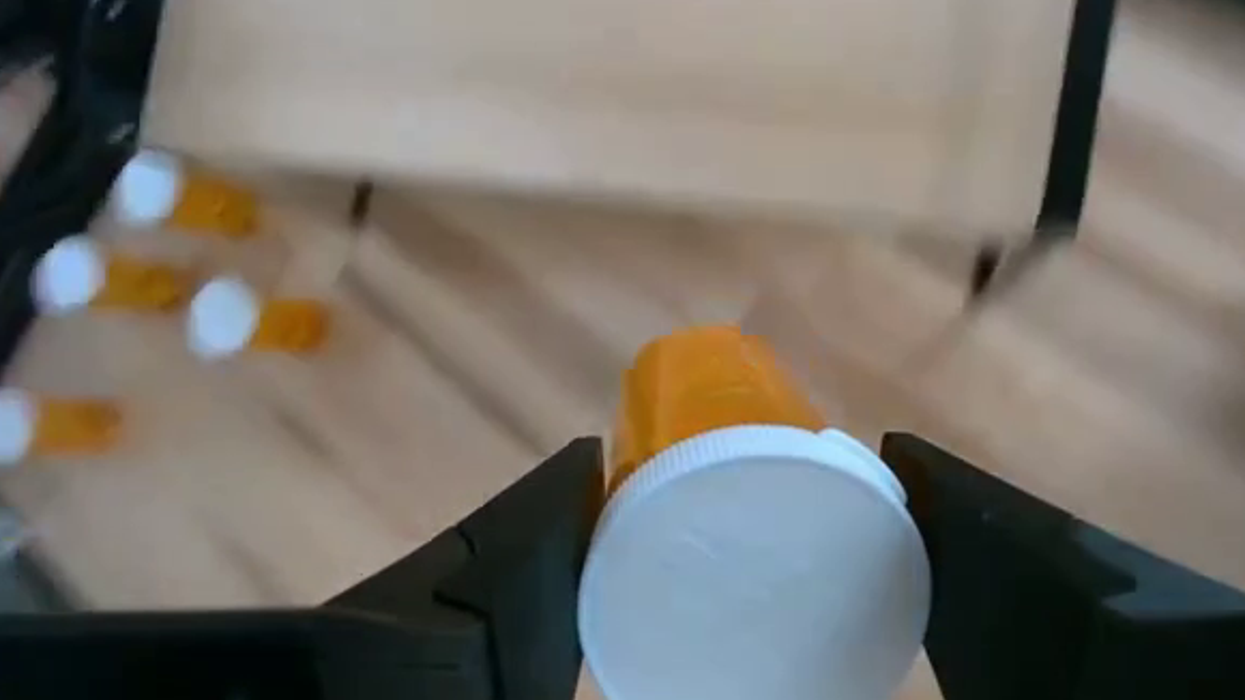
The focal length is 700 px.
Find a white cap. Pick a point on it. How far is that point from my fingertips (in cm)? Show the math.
Where the fingertips would meet: at (752, 462), depth ≈ 10.9 cm
White cap: at (754, 602), depth ≈ 8.8 cm
Forward = object depth - fingertip depth = 8.8 - 10.9 = -2.1 cm
Right of the fingertips ≈ -0.2 cm
Down from the fingertips ≈ 1.4 cm
Distance = sqrt(forward^2 + right^2 + down^2) = sqrt((-2.1)^2 + (-0.2)^2 + 1.4^2) = 2.5 cm
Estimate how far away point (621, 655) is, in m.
0.088
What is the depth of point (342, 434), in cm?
45.8
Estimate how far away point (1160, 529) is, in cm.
33.7
